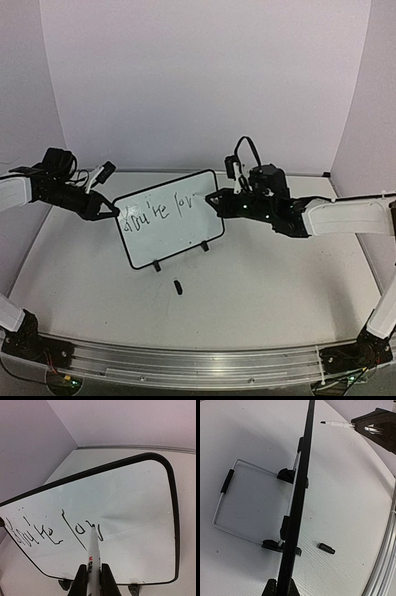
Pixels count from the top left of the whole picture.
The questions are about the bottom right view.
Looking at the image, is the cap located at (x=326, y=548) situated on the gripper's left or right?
Confirmed: right.
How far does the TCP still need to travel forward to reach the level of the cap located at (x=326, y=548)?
The cap located at (x=326, y=548): 188 mm.
